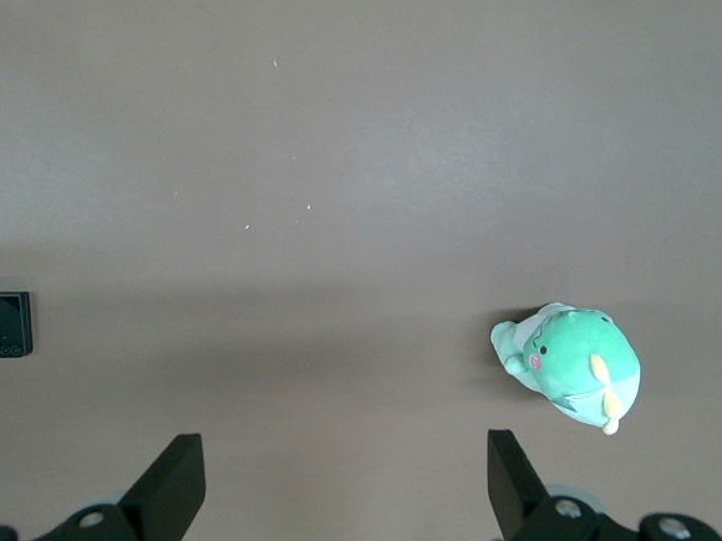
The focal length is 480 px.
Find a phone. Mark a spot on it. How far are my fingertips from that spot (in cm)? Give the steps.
Where the fingertips would meet: pixel (345, 440), depth ≈ 16.4 cm
Phone: pixel (1, 323), depth ≈ 60.4 cm
Forward = object depth − fingertip depth = 60.4 − 16.4 = 44.0 cm
Right of the fingertips ≈ -46.5 cm
Down from the fingertips ≈ 1.4 cm
Distance = √(forward² + right² + down²) = √(44.0² + (-46.5)² + 1.4²) = 64.0 cm
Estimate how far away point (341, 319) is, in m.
0.62
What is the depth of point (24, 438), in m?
0.64
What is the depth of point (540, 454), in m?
0.64
